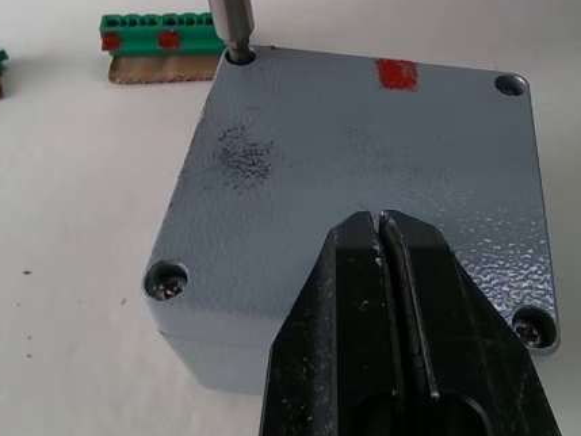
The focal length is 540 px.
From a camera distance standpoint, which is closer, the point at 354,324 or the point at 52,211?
the point at 354,324

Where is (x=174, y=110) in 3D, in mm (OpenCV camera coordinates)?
(-42, -39, 193)

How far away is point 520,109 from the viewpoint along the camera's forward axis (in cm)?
11.7

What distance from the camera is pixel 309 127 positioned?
11.9cm

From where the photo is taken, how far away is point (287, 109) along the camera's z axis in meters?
0.121

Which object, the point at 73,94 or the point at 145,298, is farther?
the point at 73,94

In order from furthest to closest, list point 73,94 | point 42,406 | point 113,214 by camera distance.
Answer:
point 73,94
point 113,214
point 42,406

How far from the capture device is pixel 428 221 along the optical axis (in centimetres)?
10.3

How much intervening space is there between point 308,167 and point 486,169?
38 millimetres

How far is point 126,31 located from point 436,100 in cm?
12.2

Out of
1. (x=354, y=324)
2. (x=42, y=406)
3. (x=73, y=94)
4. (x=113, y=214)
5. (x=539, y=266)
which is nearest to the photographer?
(x=354, y=324)

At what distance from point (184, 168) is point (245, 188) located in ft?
0.045

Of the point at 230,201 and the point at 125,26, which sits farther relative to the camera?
the point at 125,26

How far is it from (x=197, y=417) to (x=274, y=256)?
0.062 metres

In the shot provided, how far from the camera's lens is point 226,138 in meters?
0.117

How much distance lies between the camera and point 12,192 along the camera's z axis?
0.176m

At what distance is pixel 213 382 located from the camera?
136 millimetres

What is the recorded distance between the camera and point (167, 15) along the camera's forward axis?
0.192 meters

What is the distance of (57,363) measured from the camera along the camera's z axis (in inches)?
5.84

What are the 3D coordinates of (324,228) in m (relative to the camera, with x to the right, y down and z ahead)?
(0.007, 0.002, 0.106)

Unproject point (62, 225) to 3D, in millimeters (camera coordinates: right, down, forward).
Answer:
(-70, 2, 169)

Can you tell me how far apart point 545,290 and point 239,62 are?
8.5 centimetres
